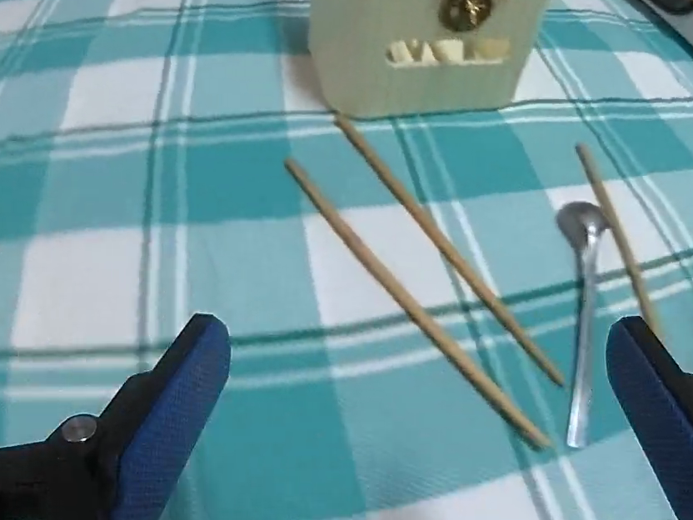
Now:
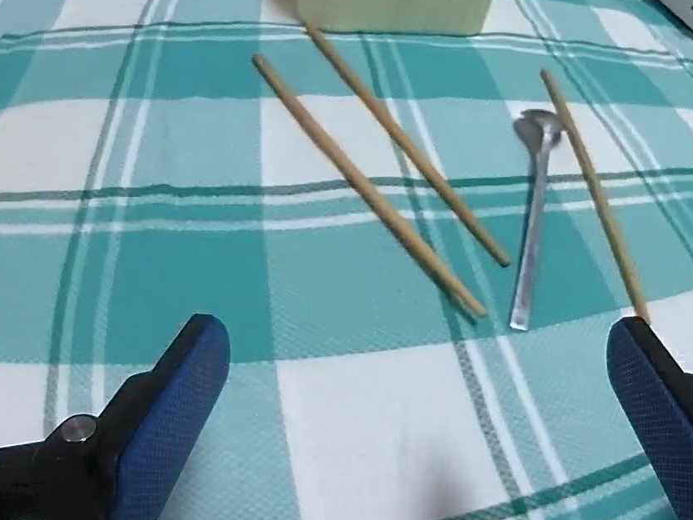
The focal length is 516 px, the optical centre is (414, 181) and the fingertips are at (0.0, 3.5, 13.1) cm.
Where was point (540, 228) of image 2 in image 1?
[591, 338]
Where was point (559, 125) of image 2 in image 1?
[602, 219]
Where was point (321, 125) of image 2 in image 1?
[369, 246]
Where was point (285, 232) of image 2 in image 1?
[353, 379]
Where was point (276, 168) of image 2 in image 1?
[332, 304]
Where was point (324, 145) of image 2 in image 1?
[375, 271]
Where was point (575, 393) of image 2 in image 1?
[631, 501]
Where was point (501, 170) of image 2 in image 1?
[551, 277]
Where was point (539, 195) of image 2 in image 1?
[588, 302]
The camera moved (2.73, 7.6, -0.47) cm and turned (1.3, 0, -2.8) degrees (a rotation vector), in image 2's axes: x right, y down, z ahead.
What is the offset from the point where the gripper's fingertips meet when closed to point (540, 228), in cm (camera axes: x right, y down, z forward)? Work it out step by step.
Match in image 1: (591, 338)
Lens distortion: too large to triangulate
Depth ≈ 27.1 cm
Right of the camera ≈ 6.8 cm
Down from the camera ≈ 2.5 cm
From the fingertips = (right, down, depth) − fingertips = (6.8, 2.5, 27.1) − (0.0, 3.5, 13.1) = (6.8, -1.0, 14.0) cm
Between the fingers? no
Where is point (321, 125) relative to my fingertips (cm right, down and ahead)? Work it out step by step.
Match in image 1: (369, 246)
Lens distortion: small
With the camera's turn undone = (369, 246) rotated by (-1.3, 0, 2.8) degrees = (365, 256)
Parallax in y = 256 − 125 = 131 px
Pixels from centre = 256 − 181 = 75 px
Depth = (focal length × move down − pixels from centre × move ahead) ÷ parallax = (516 × 7.6 − 75 × (-0.47)) ÷ 131 = (3921.6 − (-35.25)) ÷ 131 = 3956.85 ÷ 131 = 30.2 cm
Right of the camera ≈ -5.6 cm
Down from the camera ≈ -3.3 cm
From the fingertips = (right, down, depth) − fingertips = (-5.6, -3.3, 30.2) − (0.0, 3.5, 13.1) = (-5.6, -6.8, 17.1) cm
Between the fingers? no
